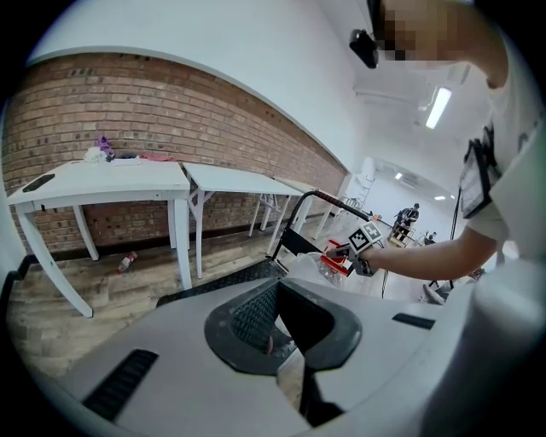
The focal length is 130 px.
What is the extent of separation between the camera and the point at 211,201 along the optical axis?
1.14 metres

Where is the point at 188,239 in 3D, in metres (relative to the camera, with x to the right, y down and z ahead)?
(-0.772, 0.202, 1.019)

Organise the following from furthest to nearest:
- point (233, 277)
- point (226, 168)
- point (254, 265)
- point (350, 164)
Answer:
point (350, 164)
point (226, 168)
point (254, 265)
point (233, 277)

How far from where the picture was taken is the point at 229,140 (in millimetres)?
977

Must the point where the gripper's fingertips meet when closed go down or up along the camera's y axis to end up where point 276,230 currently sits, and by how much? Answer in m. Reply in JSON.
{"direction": "down", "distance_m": 0.077}

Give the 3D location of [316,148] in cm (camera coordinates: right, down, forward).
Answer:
(67.9, -109.7, 189.9)

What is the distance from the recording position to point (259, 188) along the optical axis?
757 mm

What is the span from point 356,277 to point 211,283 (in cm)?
167.6

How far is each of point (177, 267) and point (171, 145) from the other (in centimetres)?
93.1

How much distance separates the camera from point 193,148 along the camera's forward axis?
0.81 metres

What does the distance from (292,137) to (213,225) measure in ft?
4.50

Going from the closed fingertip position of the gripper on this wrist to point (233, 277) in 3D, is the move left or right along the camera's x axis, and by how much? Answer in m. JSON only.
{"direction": "left", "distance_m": 0.285}

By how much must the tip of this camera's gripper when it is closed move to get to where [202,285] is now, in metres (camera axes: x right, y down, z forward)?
(-0.441, 0.360, 0.555)

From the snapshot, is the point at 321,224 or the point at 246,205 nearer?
the point at 246,205

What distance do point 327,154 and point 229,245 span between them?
7.351ft

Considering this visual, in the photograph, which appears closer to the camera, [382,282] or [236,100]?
[236,100]

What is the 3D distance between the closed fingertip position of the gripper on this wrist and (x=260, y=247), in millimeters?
1389

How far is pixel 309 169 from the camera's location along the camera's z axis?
79.52 inches

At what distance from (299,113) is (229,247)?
5.266ft

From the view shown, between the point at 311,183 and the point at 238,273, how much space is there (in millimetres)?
1998

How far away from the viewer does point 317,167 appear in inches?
85.83

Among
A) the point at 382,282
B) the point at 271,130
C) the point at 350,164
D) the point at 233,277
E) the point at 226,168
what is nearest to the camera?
the point at 233,277

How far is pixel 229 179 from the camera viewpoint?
726 millimetres

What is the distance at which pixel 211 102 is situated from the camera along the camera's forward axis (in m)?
0.72

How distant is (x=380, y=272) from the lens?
168.3 cm

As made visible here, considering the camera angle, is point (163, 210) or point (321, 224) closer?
point (163, 210)

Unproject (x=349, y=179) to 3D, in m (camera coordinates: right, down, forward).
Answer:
(2.175, -1.085, 3.406)
